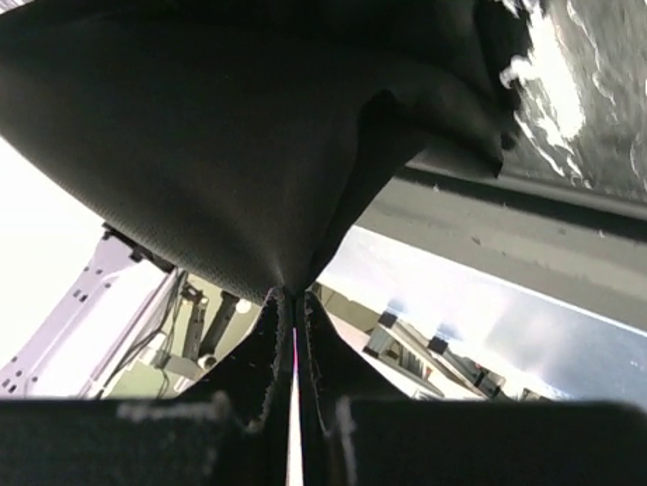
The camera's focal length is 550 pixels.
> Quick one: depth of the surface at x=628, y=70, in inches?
~7.4 in.
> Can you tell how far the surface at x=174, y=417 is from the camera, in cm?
~4.0 cm.
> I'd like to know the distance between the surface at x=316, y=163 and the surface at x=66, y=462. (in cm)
~15.2 cm.
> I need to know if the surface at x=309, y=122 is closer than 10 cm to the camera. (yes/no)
No.
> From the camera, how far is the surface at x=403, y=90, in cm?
~20.2 cm.
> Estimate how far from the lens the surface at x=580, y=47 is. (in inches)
~7.5 in.
